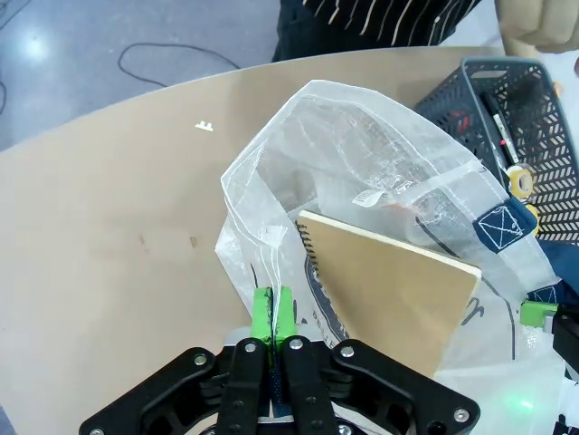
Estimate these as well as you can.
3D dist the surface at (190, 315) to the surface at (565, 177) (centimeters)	55.4
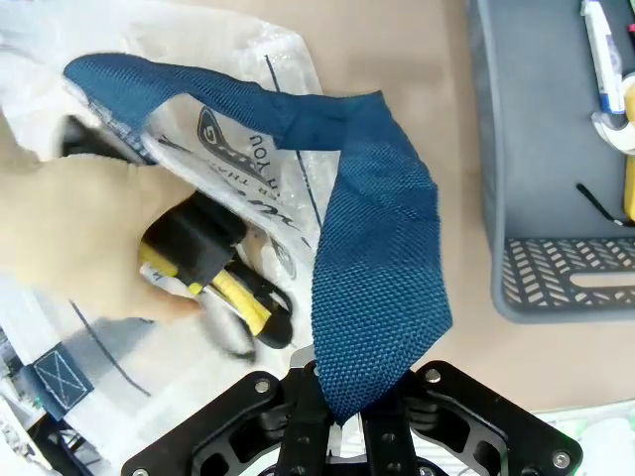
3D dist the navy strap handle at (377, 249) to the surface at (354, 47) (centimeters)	26.0
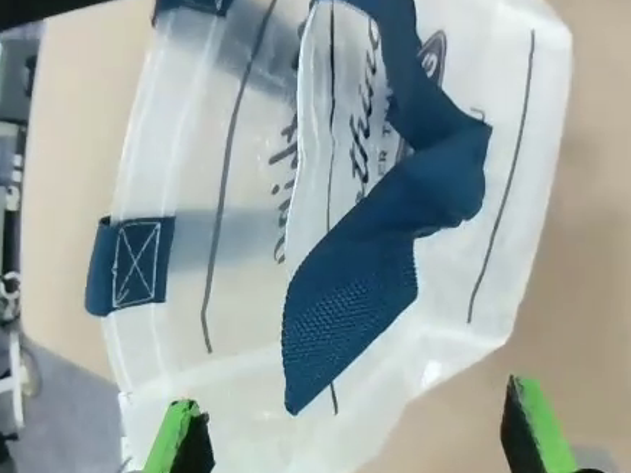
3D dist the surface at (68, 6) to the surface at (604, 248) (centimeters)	37.1
